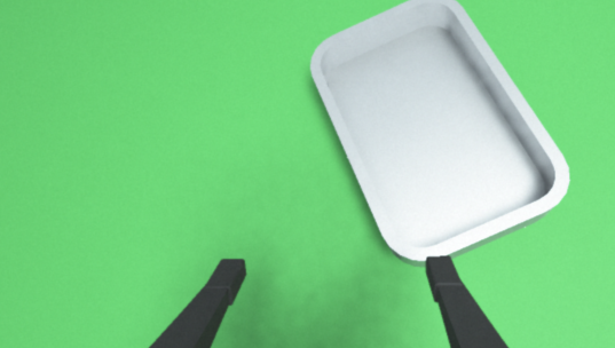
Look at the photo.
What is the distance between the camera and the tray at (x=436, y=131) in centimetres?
approximately 26.3 cm
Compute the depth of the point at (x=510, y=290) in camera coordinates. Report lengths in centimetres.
approximately 22.1 cm
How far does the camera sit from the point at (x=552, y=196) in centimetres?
approximately 20.8 cm
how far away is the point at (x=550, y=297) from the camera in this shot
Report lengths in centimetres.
approximately 21.4 cm
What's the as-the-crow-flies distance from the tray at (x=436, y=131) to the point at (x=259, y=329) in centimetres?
approximately 16.7 cm
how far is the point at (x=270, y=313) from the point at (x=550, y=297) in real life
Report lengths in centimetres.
approximately 16.2 cm
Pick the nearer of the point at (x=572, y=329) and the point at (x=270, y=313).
the point at (x=572, y=329)
